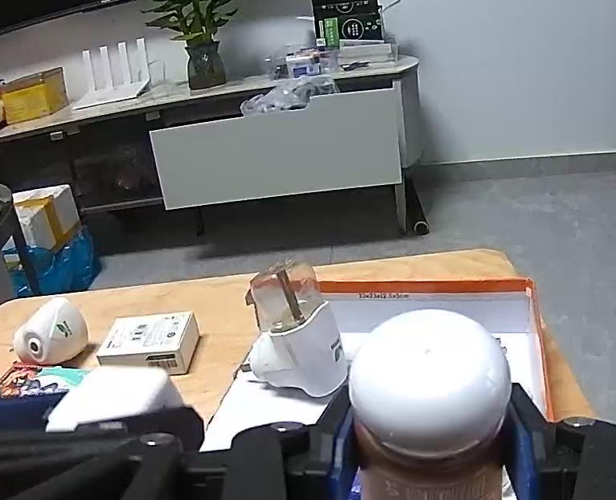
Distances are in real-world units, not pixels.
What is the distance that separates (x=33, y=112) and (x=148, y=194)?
19.59 inches

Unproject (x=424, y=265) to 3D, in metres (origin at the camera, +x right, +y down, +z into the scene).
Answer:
(0.116, 0.015, 0.587)

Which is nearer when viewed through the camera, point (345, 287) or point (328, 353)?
point (328, 353)

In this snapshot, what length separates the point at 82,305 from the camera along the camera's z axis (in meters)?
0.62

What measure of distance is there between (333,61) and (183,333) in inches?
48.13

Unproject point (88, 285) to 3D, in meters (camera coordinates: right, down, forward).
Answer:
(-0.621, 0.095, 1.589)

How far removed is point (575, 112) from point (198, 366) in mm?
1661

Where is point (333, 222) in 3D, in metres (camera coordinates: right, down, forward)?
(0.073, -0.081, 1.746)

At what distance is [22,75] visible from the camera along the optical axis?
1847mm

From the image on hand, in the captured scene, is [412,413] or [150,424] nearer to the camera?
[412,413]

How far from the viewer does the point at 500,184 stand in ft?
6.03

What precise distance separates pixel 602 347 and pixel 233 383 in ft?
2.72

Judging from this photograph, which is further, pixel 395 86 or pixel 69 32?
pixel 69 32

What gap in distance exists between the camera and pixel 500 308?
0.44 meters

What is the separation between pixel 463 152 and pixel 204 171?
865mm

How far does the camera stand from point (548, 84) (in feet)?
5.62

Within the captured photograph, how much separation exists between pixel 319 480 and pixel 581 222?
1604 mm

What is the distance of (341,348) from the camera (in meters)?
0.42

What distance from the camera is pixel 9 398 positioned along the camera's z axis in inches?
7.73

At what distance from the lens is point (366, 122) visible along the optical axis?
4.509 ft

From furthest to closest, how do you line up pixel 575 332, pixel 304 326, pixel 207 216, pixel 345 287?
pixel 207 216
pixel 575 332
pixel 345 287
pixel 304 326

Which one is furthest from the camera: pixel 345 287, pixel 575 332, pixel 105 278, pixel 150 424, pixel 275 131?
pixel 105 278

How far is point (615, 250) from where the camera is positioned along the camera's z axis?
133.9 cm
